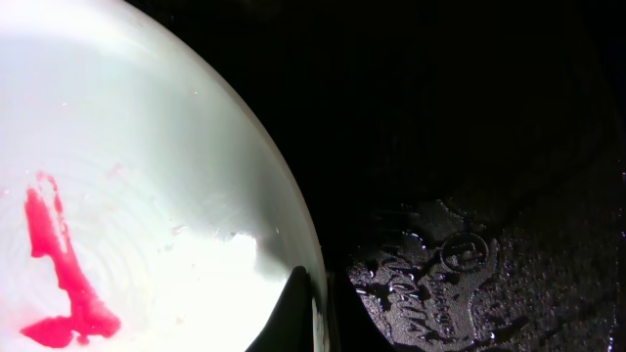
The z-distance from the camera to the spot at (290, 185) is 10.3 cm.
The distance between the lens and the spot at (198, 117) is 10.6 cm.
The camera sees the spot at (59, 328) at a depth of 14.0 cm.
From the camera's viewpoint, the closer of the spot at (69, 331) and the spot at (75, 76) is the spot at (75, 76).
